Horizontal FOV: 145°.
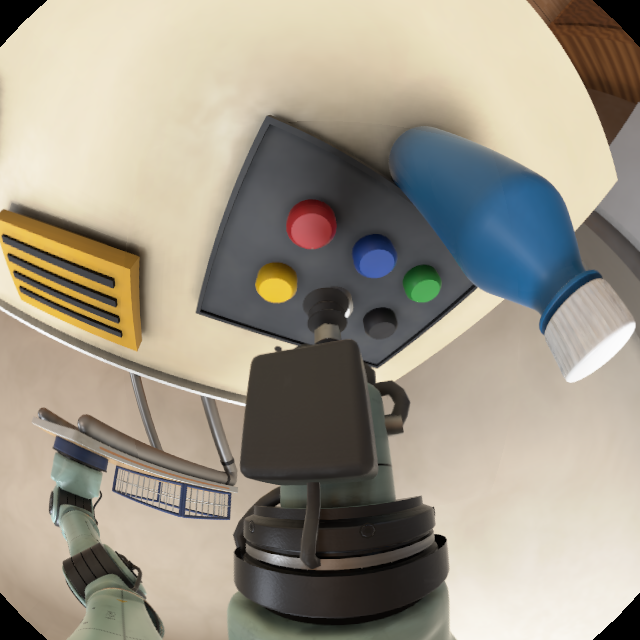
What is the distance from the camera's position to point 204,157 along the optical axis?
0.135m

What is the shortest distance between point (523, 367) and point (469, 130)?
0.889 m

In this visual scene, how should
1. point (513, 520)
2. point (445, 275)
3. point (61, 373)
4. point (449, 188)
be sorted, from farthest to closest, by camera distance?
point (61, 373) → point (513, 520) → point (445, 275) → point (449, 188)

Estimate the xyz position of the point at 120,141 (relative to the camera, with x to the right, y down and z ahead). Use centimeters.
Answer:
(-14.5, -13.0, 11.0)

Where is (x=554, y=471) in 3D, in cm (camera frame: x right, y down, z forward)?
(72.5, 46.9, 43.7)

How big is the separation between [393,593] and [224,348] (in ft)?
0.994

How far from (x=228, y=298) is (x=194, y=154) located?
0.130 m

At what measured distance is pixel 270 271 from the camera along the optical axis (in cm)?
18.8

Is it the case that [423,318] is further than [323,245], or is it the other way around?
[423,318]

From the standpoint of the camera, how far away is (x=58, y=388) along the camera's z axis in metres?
1.232

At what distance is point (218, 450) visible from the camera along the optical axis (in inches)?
32.46

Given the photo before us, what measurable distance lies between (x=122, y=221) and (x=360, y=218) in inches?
7.87

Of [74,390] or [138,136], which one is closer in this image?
[138,136]

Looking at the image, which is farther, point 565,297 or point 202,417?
point 202,417

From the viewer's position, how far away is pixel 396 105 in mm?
114

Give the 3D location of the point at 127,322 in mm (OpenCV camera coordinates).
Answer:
(-206, 3, 216)

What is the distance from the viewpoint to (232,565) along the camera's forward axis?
1196 mm

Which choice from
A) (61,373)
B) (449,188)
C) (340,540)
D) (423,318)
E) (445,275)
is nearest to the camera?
(340,540)

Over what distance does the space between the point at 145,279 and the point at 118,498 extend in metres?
2.064

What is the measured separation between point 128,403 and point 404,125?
232.6 cm

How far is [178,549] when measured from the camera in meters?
1.092

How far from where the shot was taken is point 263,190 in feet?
0.493

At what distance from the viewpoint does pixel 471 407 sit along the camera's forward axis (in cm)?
83.1
